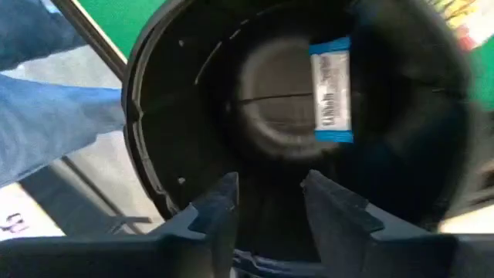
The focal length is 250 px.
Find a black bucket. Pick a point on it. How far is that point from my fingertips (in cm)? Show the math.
Where the fingertips would meet: pixel (275, 181), depth ≈ 10.9 cm
Black bucket: pixel (218, 100), depth ≈ 23.1 cm
Ahead = object depth − fingertip depth = 23.1 − 10.9 = 12.2 cm
Right of the fingertips ≈ -4.1 cm
Down from the fingertips ≈ -5.4 cm
Total distance = √(ahead² + right² + down²) = √(12.2² + (-4.1)² + (-5.4)²) = 14.0 cm
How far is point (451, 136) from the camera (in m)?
0.113
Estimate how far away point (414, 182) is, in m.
0.140
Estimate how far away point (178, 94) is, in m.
0.176
